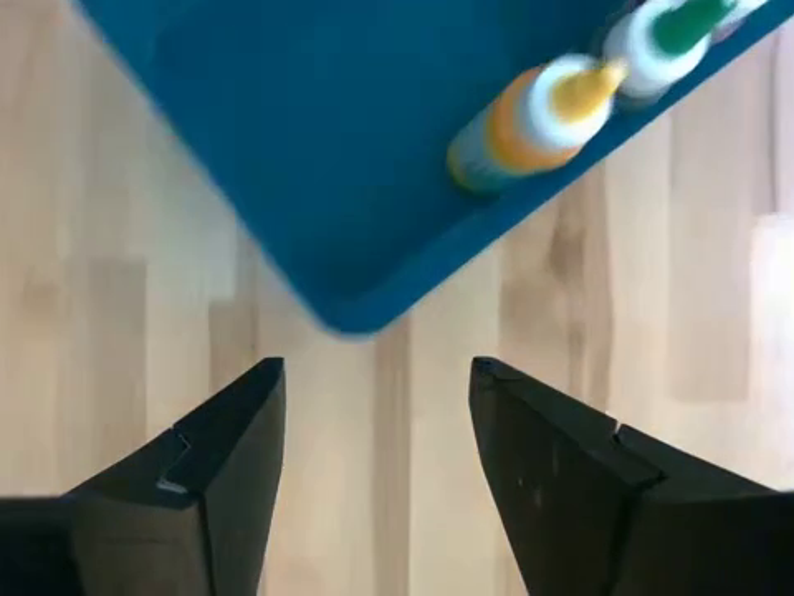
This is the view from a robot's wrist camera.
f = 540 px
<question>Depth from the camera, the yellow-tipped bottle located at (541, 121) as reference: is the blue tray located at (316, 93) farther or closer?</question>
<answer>farther</answer>
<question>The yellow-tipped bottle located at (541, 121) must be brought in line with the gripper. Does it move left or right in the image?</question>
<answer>left</answer>
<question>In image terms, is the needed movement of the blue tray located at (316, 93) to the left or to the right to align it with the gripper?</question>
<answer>right</answer>
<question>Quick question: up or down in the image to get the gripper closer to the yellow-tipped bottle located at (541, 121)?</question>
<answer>up</answer>
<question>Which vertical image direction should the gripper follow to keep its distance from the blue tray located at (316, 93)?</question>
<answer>down</answer>
